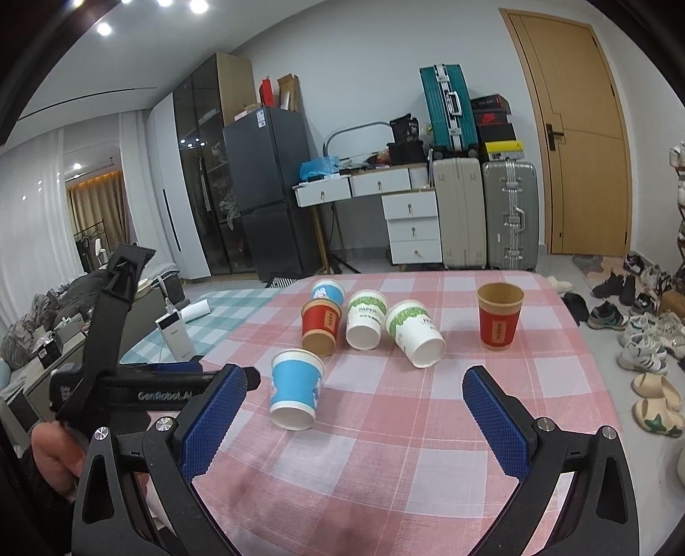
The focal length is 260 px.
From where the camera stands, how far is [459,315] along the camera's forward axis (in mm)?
457

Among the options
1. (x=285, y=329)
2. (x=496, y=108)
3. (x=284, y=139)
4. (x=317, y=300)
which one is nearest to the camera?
(x=317, y=300)

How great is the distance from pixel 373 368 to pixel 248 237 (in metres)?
2.091

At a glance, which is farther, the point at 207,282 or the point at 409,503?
the point at 207,282

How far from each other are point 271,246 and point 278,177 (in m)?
0.591

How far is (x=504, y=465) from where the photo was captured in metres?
0.067

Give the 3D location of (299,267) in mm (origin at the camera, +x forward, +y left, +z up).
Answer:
(2102, 448, 237)

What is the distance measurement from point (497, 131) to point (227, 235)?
251.0 cm

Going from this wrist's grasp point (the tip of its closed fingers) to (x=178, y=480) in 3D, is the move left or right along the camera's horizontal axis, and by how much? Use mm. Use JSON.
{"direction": "left", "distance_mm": 47}

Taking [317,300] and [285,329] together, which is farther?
[285,329]

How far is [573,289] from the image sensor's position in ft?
4.048

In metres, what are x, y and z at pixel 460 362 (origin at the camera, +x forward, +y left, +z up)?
(0.348, -0.153, -0.096)

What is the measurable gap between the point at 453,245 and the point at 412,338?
143.7 centimetres

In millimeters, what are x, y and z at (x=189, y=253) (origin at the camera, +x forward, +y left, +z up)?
(2661, 1961, 510)

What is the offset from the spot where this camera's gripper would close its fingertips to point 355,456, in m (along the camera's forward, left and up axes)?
(0.118, -0.001, -0.137)

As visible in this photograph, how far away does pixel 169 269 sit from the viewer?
1.439 m

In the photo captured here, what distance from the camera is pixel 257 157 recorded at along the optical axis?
1.753 metres

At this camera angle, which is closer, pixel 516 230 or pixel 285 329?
pixel 285 329

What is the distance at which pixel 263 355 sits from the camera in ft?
1.494

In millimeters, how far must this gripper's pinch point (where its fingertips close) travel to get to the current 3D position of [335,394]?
236

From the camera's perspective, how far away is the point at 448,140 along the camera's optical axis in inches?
52.73

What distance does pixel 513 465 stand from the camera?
0.062 meters

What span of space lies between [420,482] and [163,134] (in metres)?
3.610

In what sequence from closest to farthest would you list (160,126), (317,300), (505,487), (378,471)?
(505,487)
(378,471)
(317,300)
(160,126)

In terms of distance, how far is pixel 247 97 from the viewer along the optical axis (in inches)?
75.83

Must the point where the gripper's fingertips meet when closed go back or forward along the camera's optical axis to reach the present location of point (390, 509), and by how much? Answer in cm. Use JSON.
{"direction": "forward", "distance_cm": 5.4}

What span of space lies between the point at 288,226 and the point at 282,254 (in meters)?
0.262
